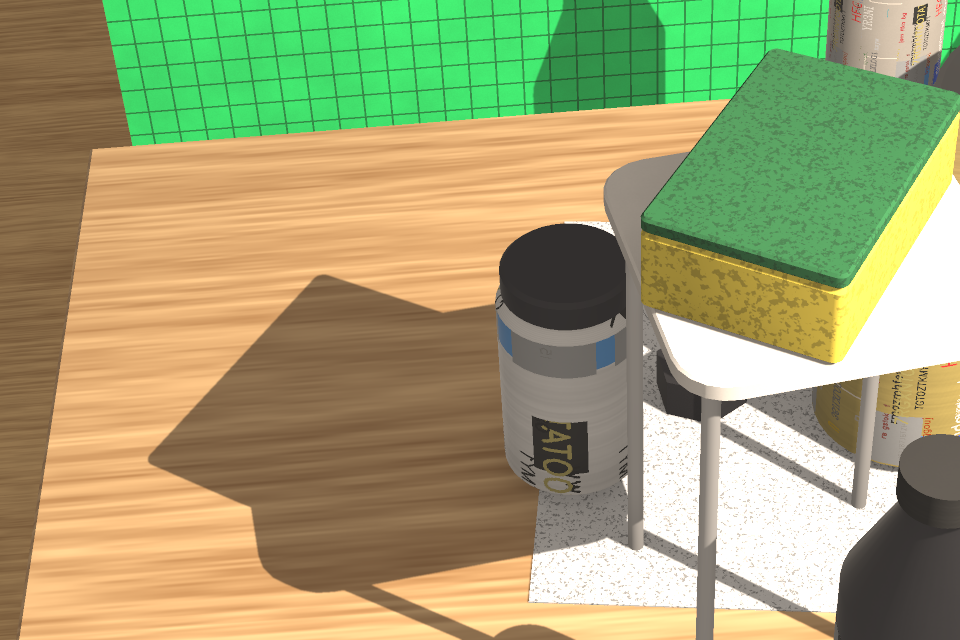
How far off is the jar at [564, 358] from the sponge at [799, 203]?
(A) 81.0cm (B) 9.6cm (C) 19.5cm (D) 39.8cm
C
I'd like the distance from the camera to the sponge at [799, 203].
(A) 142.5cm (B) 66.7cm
B
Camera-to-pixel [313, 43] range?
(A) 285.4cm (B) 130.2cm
B
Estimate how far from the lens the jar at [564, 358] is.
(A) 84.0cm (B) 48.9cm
A
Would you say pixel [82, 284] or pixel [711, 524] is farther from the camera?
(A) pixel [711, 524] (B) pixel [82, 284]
B
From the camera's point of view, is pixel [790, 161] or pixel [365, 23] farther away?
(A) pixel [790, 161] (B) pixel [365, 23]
B
